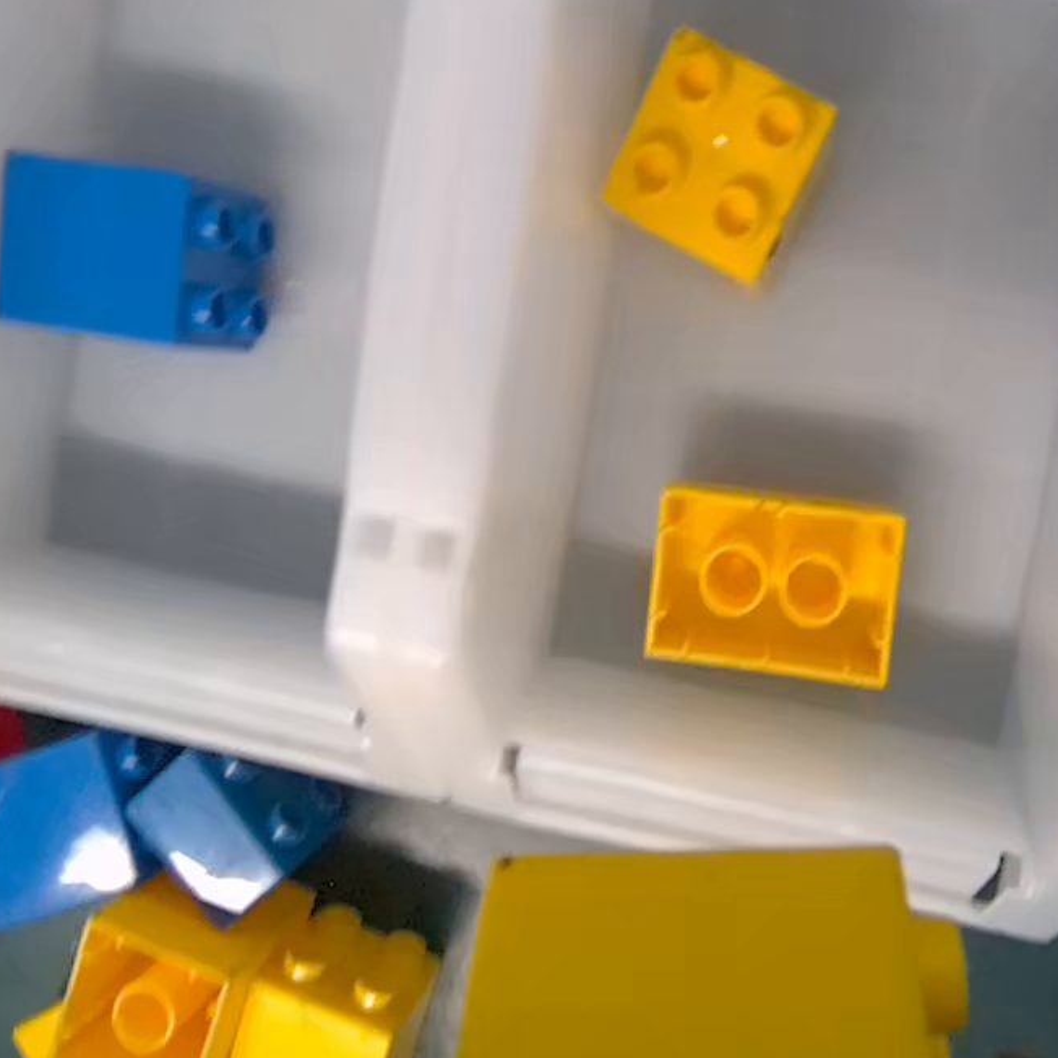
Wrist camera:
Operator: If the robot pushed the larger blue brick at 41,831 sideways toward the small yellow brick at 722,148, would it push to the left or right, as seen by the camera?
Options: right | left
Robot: right
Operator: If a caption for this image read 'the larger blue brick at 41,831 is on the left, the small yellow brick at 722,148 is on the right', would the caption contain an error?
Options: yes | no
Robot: no
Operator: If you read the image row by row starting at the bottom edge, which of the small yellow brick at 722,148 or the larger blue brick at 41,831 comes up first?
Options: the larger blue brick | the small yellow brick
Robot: the larger blue brick
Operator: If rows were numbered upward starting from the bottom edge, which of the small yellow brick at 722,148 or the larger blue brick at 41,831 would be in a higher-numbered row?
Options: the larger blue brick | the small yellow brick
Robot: the small yellow brick
